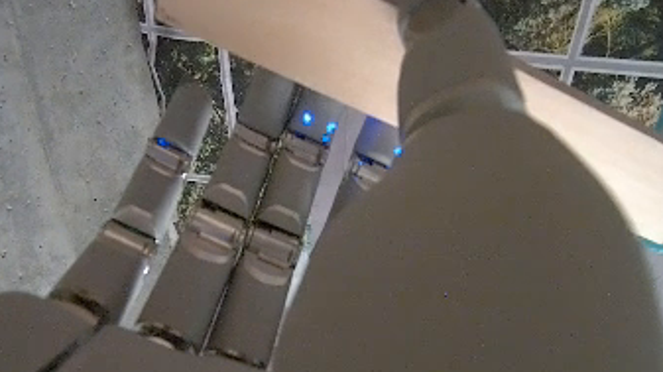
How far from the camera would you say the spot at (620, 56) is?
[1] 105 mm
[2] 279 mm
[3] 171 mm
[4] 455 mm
4
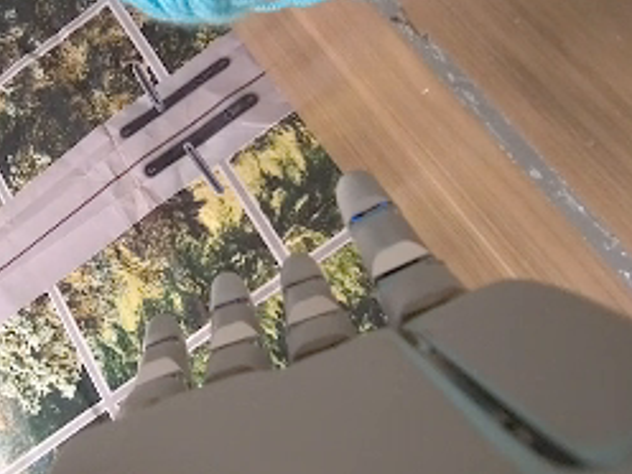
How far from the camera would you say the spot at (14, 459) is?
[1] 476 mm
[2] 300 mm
1
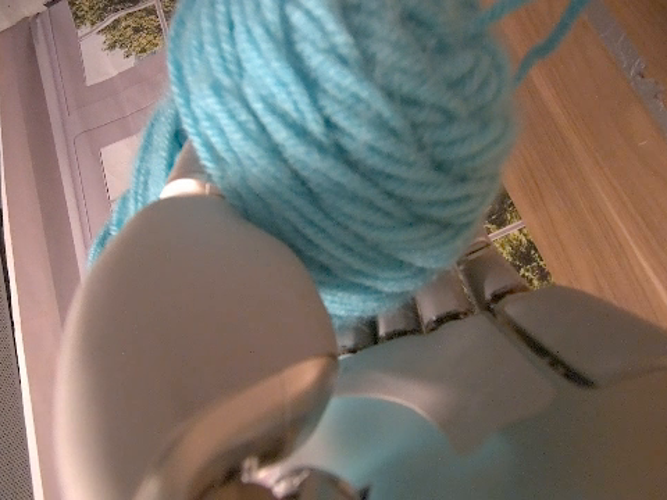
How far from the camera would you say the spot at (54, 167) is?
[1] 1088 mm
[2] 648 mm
2
